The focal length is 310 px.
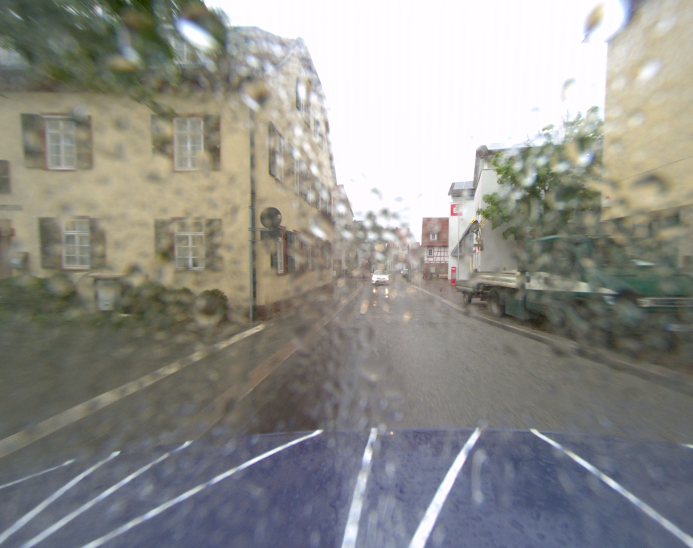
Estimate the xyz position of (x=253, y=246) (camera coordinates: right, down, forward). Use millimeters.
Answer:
(-2556, -772, 9015)

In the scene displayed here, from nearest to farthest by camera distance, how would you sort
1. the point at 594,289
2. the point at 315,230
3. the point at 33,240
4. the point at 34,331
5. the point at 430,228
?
the point at 594,289 → the point at 34,331 → the point at 33,240 → the point at 315,230 → the point at 430,228

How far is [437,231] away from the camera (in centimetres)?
5008

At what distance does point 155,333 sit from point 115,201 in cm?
441

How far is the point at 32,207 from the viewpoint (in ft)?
32.9

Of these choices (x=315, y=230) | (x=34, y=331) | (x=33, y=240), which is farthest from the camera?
(x=315, y=230)

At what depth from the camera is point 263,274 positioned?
9224mm

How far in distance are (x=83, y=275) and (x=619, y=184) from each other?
57.5 feet

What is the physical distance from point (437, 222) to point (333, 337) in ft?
161

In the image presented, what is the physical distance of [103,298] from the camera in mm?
7769

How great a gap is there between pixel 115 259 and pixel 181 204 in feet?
8.51

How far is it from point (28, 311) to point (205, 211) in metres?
5.36

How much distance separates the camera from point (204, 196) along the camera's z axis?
9288mm

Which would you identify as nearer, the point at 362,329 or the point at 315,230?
the point at 362,329

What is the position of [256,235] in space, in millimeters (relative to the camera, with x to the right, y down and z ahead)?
(-2371, -1036, 8616)

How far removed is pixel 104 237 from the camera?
32.1 ft

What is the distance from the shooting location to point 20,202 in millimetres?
10104

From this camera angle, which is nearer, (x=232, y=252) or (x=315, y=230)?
(x=232, y=252)

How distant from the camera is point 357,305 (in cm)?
1439

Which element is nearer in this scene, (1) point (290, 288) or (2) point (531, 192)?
(1) point (290, 288)

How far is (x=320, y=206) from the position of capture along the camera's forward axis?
667 inches

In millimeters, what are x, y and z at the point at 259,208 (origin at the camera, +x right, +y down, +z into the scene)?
(-2410, -1852, 9077)

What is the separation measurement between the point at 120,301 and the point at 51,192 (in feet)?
16.0
